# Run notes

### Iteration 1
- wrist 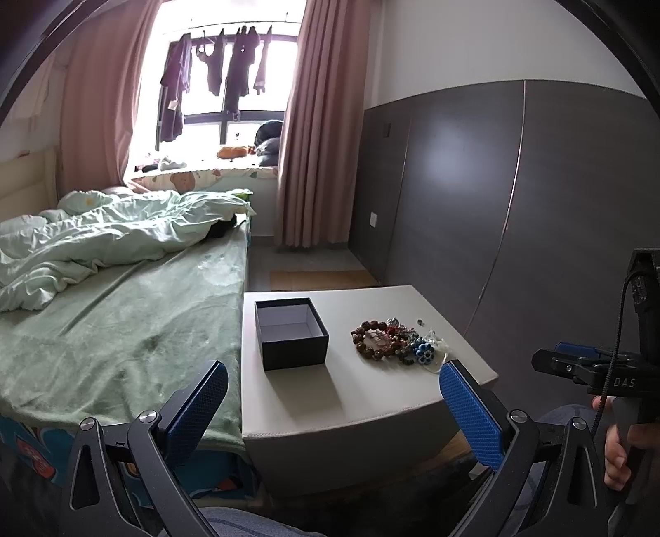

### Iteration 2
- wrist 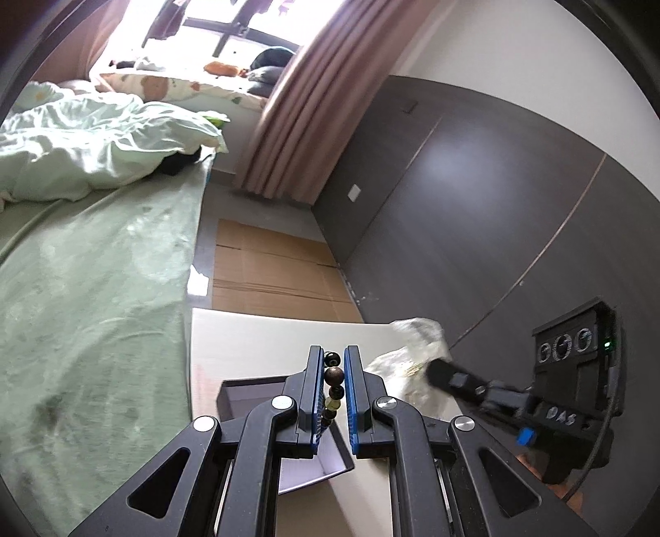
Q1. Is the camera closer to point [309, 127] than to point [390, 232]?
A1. Nope.

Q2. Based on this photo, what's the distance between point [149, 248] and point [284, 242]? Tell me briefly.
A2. 103.7 cm or so.

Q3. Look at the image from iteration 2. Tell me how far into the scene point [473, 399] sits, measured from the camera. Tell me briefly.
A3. Looks like 12.9 cm.

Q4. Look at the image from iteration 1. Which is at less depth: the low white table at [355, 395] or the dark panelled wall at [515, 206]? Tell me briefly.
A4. Should be the low white table.

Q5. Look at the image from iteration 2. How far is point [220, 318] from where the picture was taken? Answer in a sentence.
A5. I'd say 31.4 cm.

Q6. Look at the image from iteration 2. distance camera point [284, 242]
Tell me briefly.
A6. About 134.9 cm.

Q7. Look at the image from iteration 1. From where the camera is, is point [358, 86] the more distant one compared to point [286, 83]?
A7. Nope.

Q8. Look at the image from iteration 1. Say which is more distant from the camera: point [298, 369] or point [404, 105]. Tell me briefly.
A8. Looks like point [404, 105].

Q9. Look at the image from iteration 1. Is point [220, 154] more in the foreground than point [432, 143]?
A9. Nope.

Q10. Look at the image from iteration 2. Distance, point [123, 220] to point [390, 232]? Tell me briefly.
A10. Straight line: 101.2 cm.

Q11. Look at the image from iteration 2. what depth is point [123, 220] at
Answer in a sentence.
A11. Its depth is about 32.6 cm.

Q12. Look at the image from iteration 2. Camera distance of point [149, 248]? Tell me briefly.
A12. Maybe 32.8 cm.

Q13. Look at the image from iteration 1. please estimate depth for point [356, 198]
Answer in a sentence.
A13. I'd estimate 187.0 cm.

